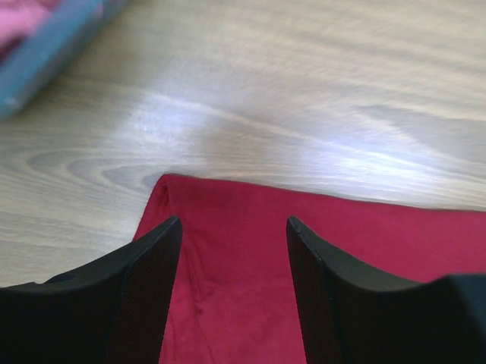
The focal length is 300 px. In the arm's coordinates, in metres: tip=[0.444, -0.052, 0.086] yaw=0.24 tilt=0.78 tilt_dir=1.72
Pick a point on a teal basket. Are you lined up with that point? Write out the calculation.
Teal basket: at (38, 60)
Where the gripper would land if it went straight down: (228, 202)
Error right in the image ≈ -0.082 m
Error up in the image ≈ 0.074 m
Image right, in the arm's axes = (cos(yaw), sin(yaw)) = (cos(0.24), sin(0.24)) = (0.971, 0.238)
Image up, in the arm's axes = (-sin(yaw), cos(yaw)) = (-0.238, 0.971)
Move = error right × image right + error up × image up = -0.082 × (0.971, 0.238) + 0.074 × (-0.238, 0.971) = (-0.097, 0.052) m
New position = tip + move = (0.444, -0.052) + (-0.097, 0.052) = (0.347, 0.000) m
Length of the move = √((-0.097)² + 0.052²) = 0.110 m
Lined up (within 0.02 m)? 0.110 ≥ 0.02, so no
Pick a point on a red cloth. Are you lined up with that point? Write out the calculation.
Red cloth: at (233, 312)
Where the gripper would land if it went straight down: (228, 202)
Error right in the image ≈ 0.003 m
Error up in the image ≈ -0.084 m
Image right, in the arm's axes = (cos(yaw), sin(yaw)) = (cos(0.24), sin(0.24)) = (0.971, 0.238)
Image up, in the arm's axes = (-sin(yaw), cos(yaw)) = (-0.238, 0.971)
Move = error right × image right + error up × image up = 0.003 × (0.971, 0.238) + (-0.084) × (-0.238, 0.971) = (0.023, -0.081) m
New position = tip + move = (0.444, -0.052) + (0.023, -0.081) = (0.467, -0.133) m
Length of the move = √(0.023² + (-0.081)²) = 0.084 m
Lined up (within 0.02 m)? 0.084 ≥ 0.02, so no
